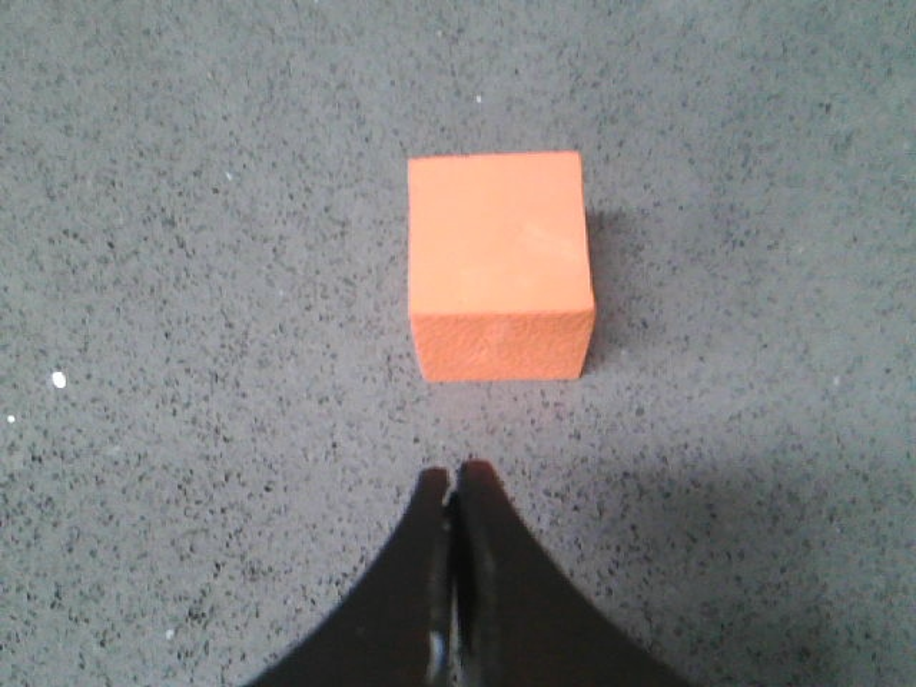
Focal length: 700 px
Q1. need width of the pebbled orange cube
Tell me briefly.
A1. My estimate is 5.6 cm.

Q2. Camera-to-pebbled orange cube range? Tell me briefly.
A2. About 22.2 cm from the camera.

Q3. Sanity check: how long is the pebbled orange cube really? Tell me briefly.
A3. close to 8.0 cm

